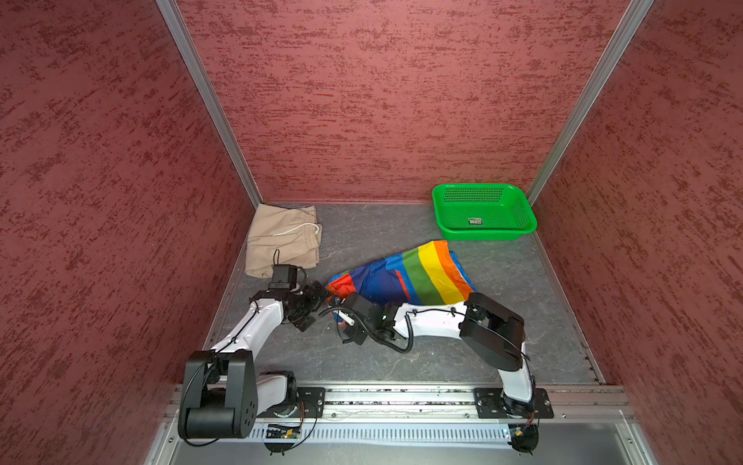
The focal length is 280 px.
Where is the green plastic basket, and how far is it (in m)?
(499, 212), 1.212 m
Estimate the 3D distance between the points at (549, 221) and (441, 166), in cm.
48.2
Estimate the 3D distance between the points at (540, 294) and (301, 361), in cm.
81.9
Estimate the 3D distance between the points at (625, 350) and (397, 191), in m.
0.906
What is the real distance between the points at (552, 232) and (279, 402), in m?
1.094
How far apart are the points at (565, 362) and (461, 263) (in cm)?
42.3
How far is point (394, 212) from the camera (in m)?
1.218
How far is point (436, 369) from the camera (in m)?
0.816
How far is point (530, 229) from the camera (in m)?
1.038
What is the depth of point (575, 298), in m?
0.968
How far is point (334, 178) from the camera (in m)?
1.170
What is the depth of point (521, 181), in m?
1.188
